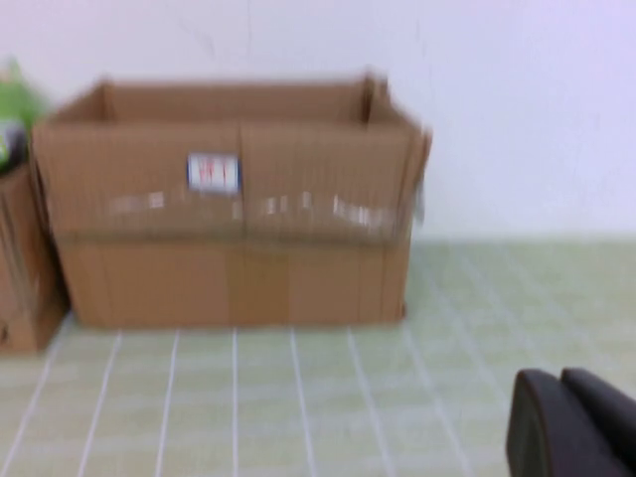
### Which is closer to where the photo was taken from, pixel x=81, y=380 or pixel x=370, y=116? Reply in plain English.
In this photo, of pixel x=81, y=380 and pixel x=370, y=116, the one closer to the camera is pixel x=81, y=380.

### By what amount is pixel x=596, y=72 deeper than pixel x=351, y=182? Give it in m. Reply in plain English.
Measured from the camera, pixel x=596, y=72 sits behind pixel x=351, y=182 by 0.173 m.

### what depth is pixel x=328, y=374 at
Give it in m. Reply in plain English.
Pixel x=328, y=374 lies at roughly 0.466 m from the camera.

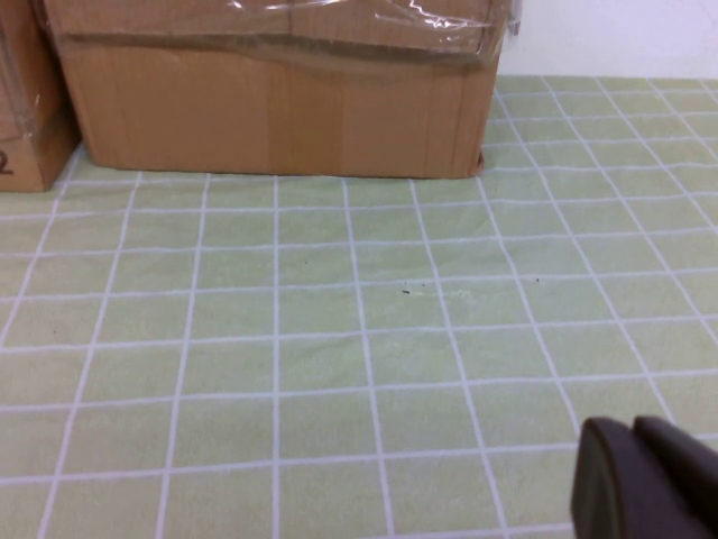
### Which is closer to where the photo was taken from, pixel x=330, y=248 or pixel x=440, y=463? Reply in plain English.
In this photo, of pixel x=330, y=248 and pixel x=440, y=463, the one closer to the camera is pixel x=440, y=463.

### By what amount is pixel x=605, y=129 deeper than pixel x=435, y=204? Give it in m. Reply in plain English.
Measured from the camera, pixel x=605, y=129 sits behind pixel x=435, y=204 by 0.088 m.

### what depth is pixel x=435, y=250 at
Give it in m. Reply in plain English.
Pixel x=435, y=250 lies at roughly 0.431 m from the camera.

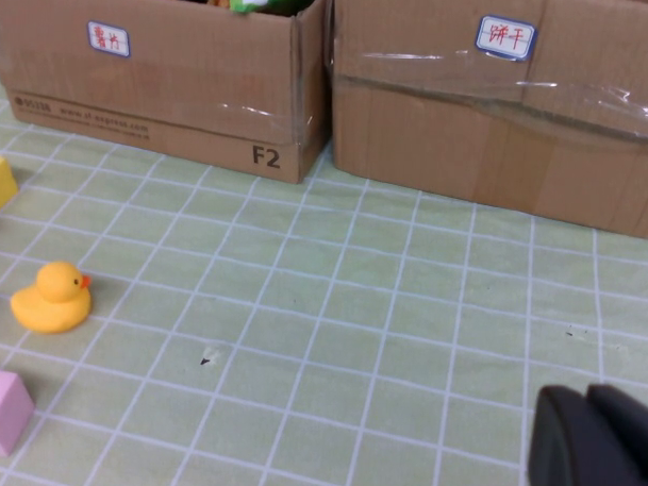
### Which is closer to where the photo was taken from, pixel x=442, y=445 or pixel x=72, y=79? Reply in plain English.
In this photo, of pixel x=442, y=445 and pixel x=72, y=79, the one closer to the camera is pixel x=442, y=445.

### By what amount is pixel x=139, y=82 deeper than pixel x=620, y=378? Give it in m. Reply in plain English.
Measured from the camera, pixel x=139, y=82 sits behind pixel x=620, y=378 by 0.128 m.

### what depth is pixel x=514, y=210 at
Give it in m. Reply in plain English.
Pixel x=514, y=210 lies at roughly 0.550 m from the camera.

